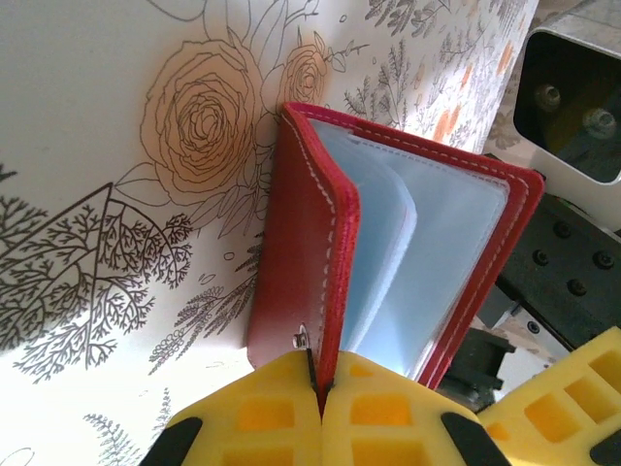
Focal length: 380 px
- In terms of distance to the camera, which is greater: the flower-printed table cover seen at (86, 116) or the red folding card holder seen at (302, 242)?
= red folding card holder
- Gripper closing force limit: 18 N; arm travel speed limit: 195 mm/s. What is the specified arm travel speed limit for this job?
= 195 mm/s
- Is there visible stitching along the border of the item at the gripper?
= Yes, there is.
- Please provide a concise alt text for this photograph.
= Yellow gripper fingers hold an open red holder with clear sleeves above a floral-patterned surface.
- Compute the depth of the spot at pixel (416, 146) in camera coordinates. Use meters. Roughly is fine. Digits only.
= 0.11
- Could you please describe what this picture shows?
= The picture shows a wrist-level view of yellow gripper fingers at the edge of a red, stitched folding holder, which stands partly open on a white surface printed with flowers and foliage.
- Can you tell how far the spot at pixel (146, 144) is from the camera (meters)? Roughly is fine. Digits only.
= 0.08
